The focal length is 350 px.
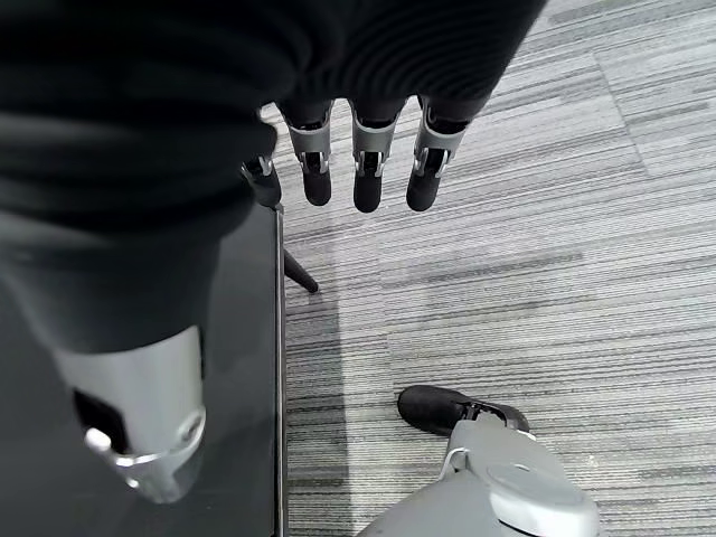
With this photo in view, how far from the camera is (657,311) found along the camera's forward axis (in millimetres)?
534

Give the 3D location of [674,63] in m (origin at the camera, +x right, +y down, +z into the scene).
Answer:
(0.620, -0.416, 0.645)

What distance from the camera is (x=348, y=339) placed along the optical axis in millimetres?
642

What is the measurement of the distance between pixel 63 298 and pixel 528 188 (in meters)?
0.73

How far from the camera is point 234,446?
1.063 ft

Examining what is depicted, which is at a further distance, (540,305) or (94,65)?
(540,305)

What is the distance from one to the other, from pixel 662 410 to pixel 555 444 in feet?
0.50

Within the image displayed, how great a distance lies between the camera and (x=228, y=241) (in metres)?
0.36

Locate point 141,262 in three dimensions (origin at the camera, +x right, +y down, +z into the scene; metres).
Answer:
(-0.035, -0.004, 0.062)

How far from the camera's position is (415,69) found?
80 mm

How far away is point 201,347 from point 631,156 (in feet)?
2.60

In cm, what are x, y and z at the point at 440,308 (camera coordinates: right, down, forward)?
(17.4, 3.8, 62.0)

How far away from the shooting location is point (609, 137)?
637 mm

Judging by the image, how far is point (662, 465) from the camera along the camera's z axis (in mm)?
478

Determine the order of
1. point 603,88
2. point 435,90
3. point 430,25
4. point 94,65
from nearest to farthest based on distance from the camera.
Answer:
point 94,65, point 430,25, point 435,90, point 603,88

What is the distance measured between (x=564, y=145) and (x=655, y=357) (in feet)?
1.28

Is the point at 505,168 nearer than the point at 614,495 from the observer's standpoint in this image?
No

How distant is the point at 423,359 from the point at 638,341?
315 mm

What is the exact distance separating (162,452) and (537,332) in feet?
1.98

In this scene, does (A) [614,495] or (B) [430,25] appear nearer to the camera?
(B) [430,25]

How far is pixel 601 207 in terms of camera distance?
60.3cm

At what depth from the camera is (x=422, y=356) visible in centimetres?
59.7

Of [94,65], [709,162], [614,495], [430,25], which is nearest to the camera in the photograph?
[94,65]
